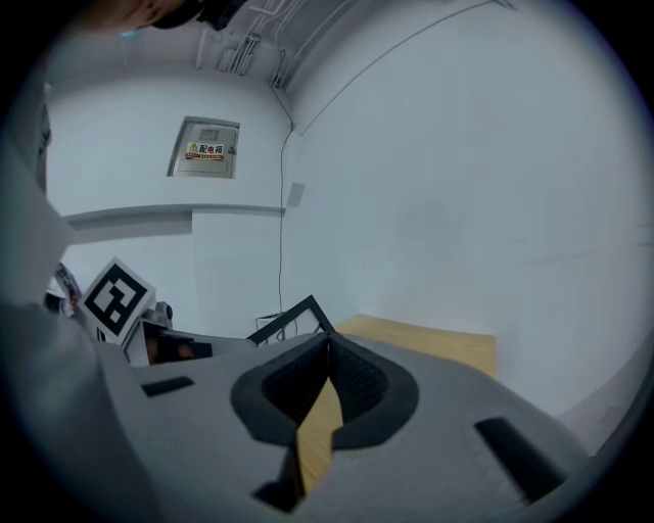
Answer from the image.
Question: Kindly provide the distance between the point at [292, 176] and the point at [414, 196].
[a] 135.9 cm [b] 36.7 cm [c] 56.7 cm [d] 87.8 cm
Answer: [d]

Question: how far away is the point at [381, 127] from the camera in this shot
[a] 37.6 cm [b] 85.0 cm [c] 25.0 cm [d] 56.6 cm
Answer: [d]

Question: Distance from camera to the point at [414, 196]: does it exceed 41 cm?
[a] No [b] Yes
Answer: [b]

